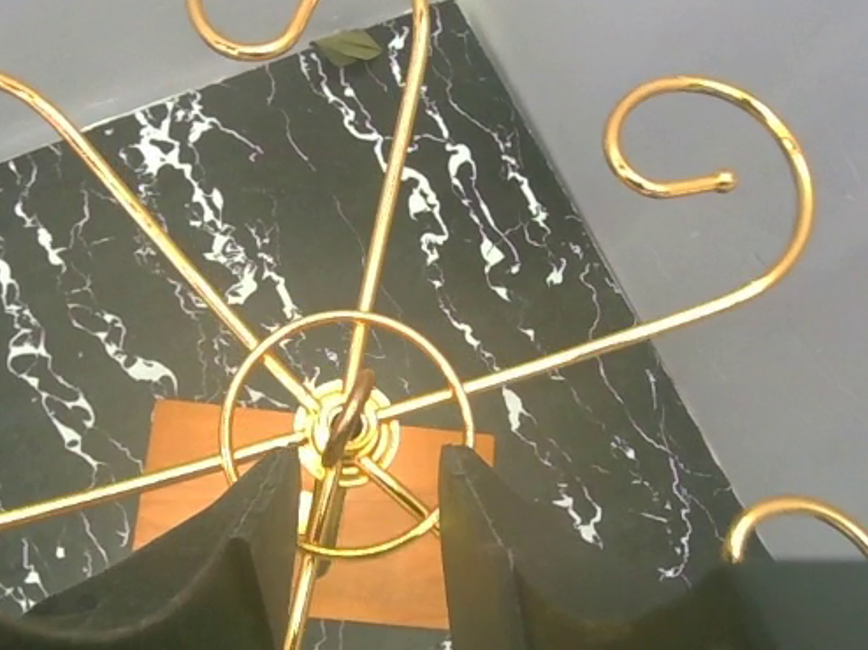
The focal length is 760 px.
### how far is the wooden block away from the gripper tips
I need it in centimeters. A rough figure will do.
33

